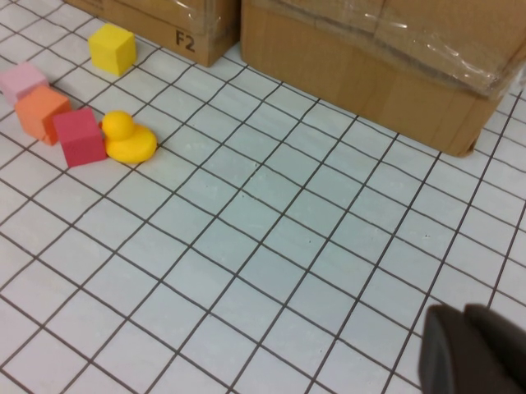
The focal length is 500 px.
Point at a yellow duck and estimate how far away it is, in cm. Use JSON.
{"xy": [130, 143], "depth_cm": 46.1}
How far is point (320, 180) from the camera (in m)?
0.483
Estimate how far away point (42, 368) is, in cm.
35.4
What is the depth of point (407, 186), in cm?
49.0
